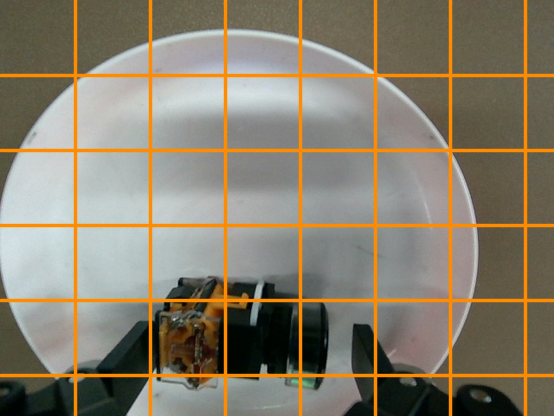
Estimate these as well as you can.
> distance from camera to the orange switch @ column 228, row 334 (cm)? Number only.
12.7
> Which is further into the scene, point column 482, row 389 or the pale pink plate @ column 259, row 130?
pale pink plate @ column 259, row 130
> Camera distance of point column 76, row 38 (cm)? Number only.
12.2
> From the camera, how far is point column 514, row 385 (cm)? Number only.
17.1
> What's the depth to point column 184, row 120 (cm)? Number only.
13.0
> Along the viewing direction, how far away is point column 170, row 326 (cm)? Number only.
13.0
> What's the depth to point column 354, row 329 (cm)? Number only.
14.1
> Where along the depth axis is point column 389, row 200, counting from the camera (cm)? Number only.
14.0
